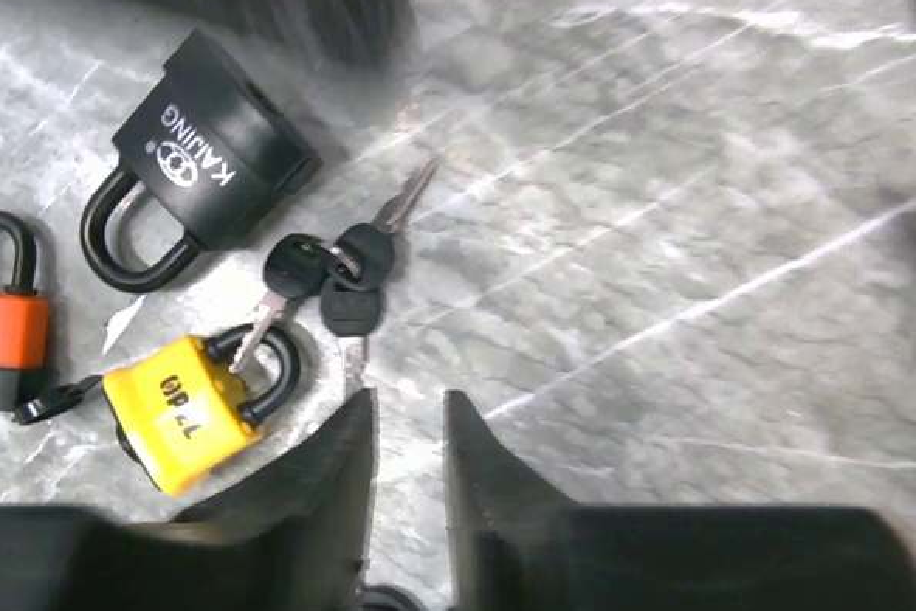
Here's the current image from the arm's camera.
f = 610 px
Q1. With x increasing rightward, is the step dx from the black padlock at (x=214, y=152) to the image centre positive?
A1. yes

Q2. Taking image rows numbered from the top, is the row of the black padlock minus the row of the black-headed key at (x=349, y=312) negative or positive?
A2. negative

